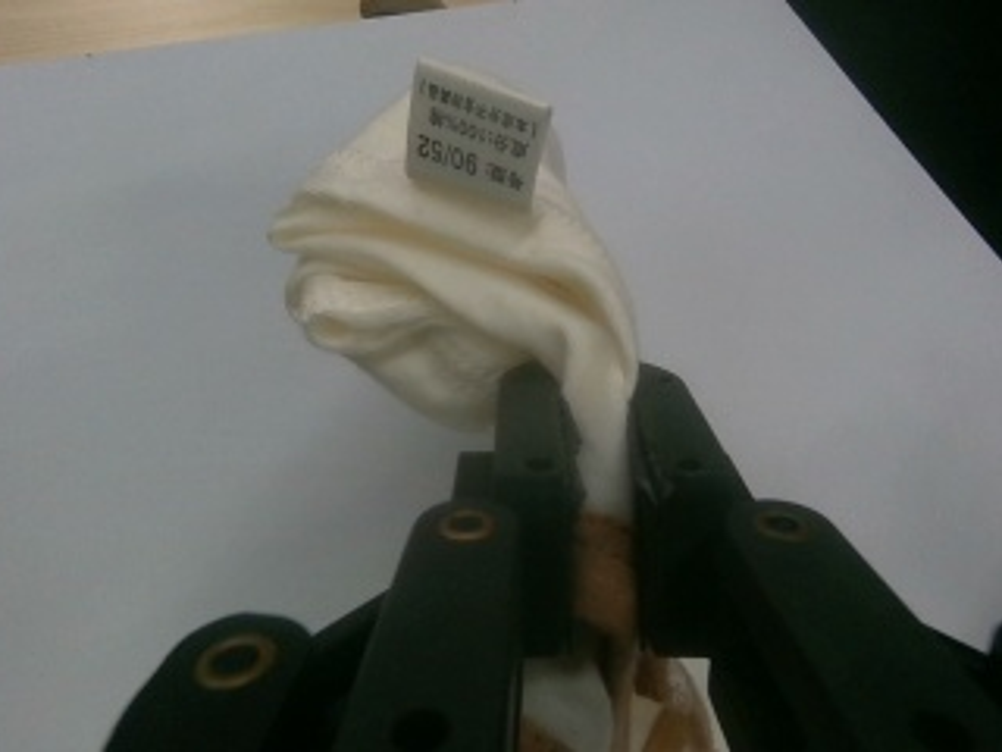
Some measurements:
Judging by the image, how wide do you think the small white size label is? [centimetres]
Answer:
about 2.0 centimetres
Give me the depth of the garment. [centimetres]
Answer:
about 9.4 centimetres
